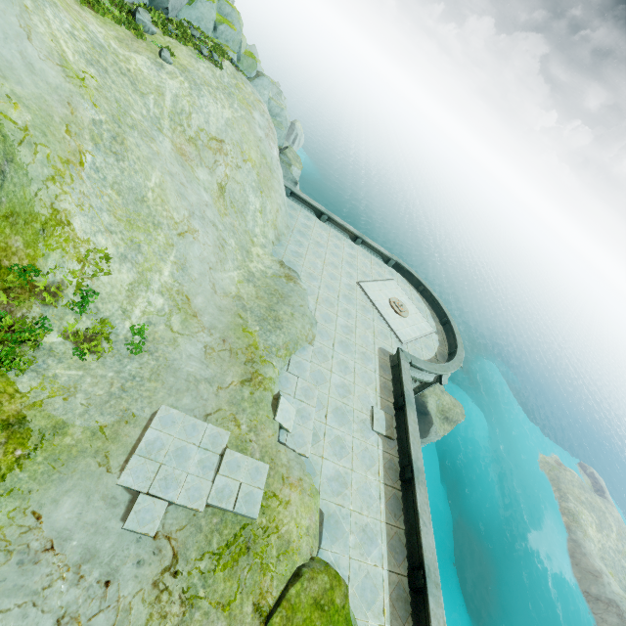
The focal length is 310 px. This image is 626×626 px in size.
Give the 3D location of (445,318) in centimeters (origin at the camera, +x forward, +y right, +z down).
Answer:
(2695, 1141, 46)

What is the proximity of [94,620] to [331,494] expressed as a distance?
752 centimetres

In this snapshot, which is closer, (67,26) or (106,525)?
(106,525)

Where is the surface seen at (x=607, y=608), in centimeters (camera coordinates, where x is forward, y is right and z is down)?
(3052, 2875, 2885)

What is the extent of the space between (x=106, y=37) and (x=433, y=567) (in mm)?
24272

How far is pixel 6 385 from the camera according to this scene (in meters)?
7.72

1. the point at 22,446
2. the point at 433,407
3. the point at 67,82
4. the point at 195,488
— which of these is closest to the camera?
the point at 22,446

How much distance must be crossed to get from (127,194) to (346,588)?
48.3 ft

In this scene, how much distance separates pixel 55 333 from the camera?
9.27m

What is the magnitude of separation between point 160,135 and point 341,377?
13901 mm

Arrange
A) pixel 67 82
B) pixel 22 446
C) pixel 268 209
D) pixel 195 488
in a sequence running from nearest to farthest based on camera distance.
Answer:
pixel 22 446 < pixel 195 488 < pixel 67 82 < pixel 268 209

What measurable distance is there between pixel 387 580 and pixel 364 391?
24.9 feet

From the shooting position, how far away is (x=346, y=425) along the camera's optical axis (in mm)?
14406

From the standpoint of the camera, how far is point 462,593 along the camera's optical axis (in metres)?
29.6

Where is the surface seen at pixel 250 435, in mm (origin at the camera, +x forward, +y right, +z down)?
(10953, -2174, 4296)

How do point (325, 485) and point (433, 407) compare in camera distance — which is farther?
point (433, 407)

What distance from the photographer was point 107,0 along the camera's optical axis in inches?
574

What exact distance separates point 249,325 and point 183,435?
18.6 feet

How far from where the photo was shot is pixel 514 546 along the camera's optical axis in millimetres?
34875

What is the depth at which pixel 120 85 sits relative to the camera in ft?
39.7

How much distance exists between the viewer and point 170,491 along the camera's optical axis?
8.58 meters

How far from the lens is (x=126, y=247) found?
1090 cm

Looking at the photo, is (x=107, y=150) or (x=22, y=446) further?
(x=107, y=150)
